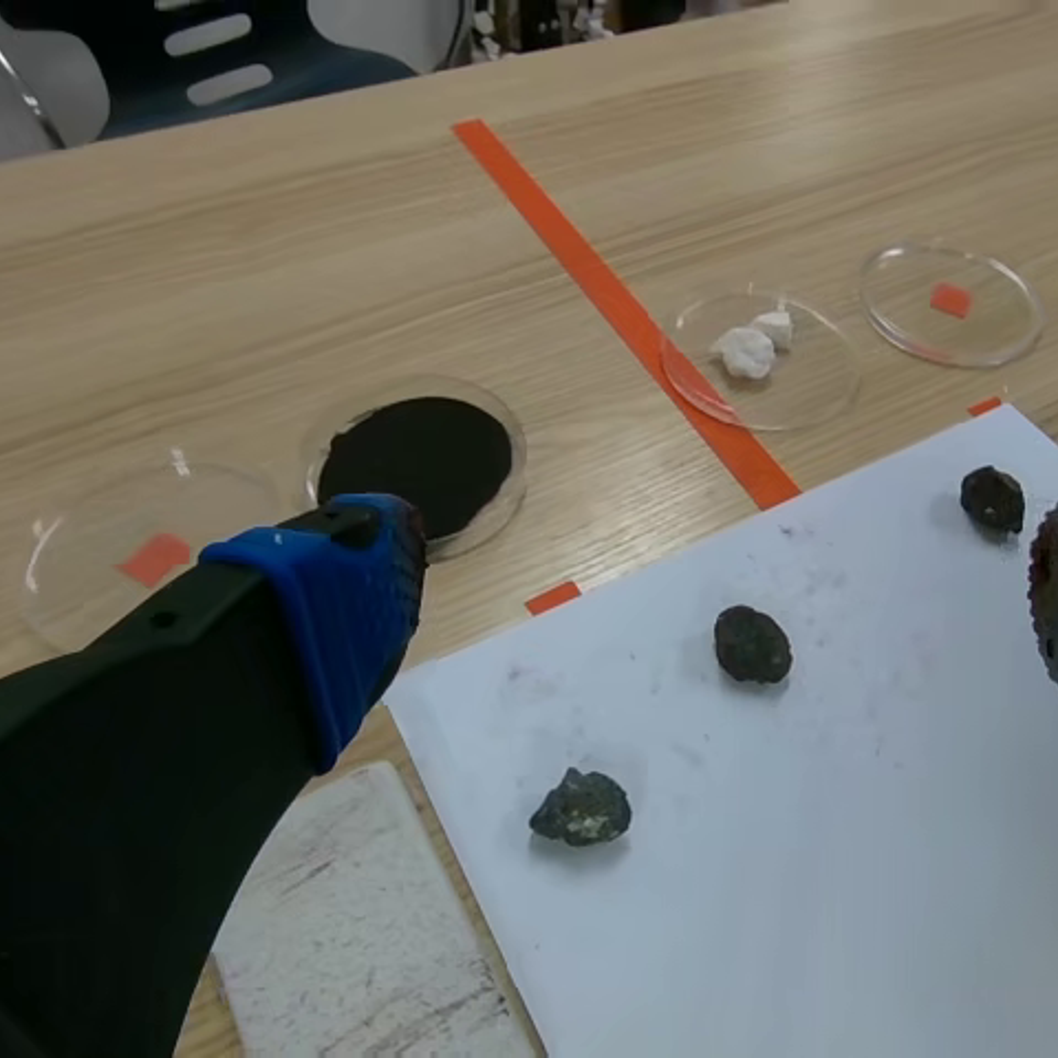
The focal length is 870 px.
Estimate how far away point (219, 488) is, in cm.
33.6
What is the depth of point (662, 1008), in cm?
23.8
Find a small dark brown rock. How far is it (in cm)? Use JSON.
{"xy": [992, 497], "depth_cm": 33.9}
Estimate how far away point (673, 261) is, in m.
0.441
